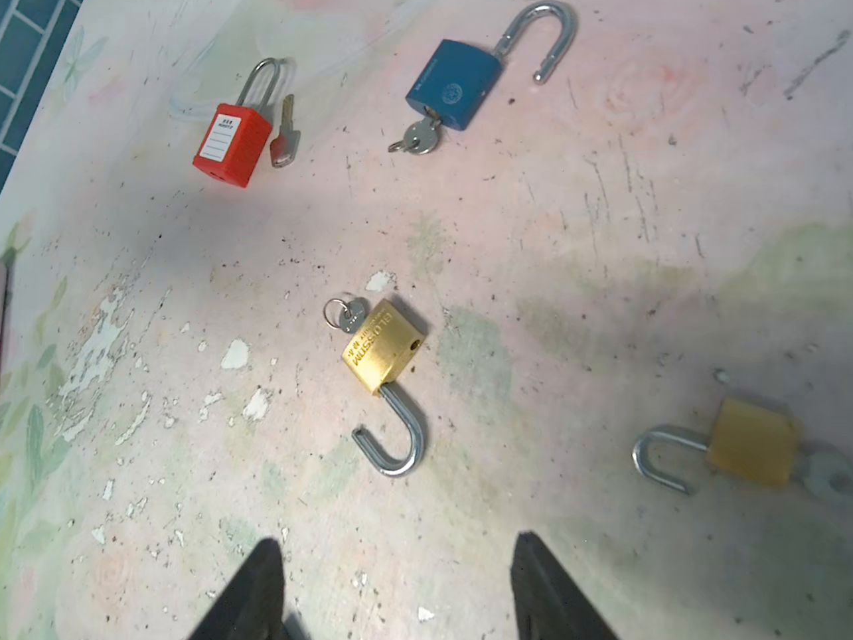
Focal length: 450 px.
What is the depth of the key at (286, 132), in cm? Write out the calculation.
True span ≈ 4.5 cm
Opposite edges: (278, 167), (293, 102)
Apparent span = sqrt((293 - 278)^2 + (167 - 102)^2) = 67 px
Depth = focal length * true span / apparent span = 450 * 4.5 / 67 = 30.2 cm
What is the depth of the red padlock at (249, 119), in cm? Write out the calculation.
True span ≈ 4.0 cm
Opposite edges: (219, 106), (271, 130)
Apparent span = sqrt((271 - 219)^2 + (130 - 106)^2) = 57 px
Depth = focal length * true span / apparent span = 450 * 4.0 / 57 = 31.6 cm
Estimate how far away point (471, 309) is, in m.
0.202
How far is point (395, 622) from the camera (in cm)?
18.2
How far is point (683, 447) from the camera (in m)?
0.151
